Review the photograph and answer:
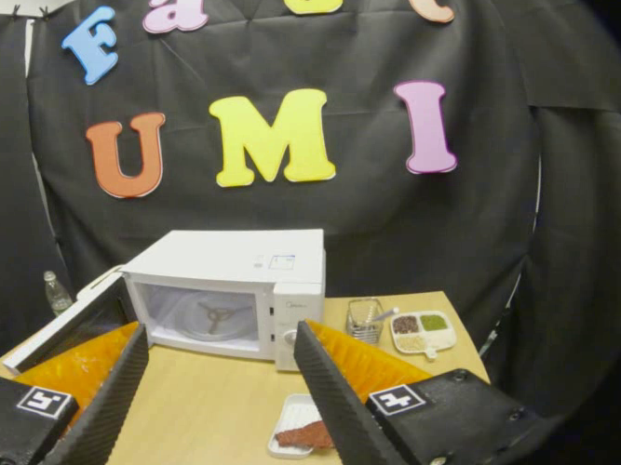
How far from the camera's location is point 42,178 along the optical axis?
32.47 inches

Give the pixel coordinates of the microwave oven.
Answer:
[232,293]

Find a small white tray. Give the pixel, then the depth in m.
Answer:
(289, 418), 0.435 m

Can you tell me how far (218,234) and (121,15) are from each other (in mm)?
983

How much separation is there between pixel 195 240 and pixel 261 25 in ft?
2.525

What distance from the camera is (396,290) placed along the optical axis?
0.966 m

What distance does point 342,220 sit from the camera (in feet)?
2.953

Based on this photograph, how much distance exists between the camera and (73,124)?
770 mm

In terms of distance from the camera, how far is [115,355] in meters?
0.096

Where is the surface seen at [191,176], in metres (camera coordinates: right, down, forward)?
(-0.363, -0.199, 0.857)

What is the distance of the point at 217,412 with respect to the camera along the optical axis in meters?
0.450

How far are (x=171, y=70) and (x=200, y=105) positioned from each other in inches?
6.89

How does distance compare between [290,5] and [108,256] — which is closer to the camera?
[290,5]

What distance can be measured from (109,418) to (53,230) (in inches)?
51.20

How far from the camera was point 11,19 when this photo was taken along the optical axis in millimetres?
409

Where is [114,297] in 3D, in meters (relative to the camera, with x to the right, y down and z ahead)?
(-0.373, 0.157, 0.487)

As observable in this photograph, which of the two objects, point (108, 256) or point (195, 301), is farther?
point (108, 256)

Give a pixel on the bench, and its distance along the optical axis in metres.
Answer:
[208, 429], 0.406 metres

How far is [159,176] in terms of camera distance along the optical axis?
0.848 metres
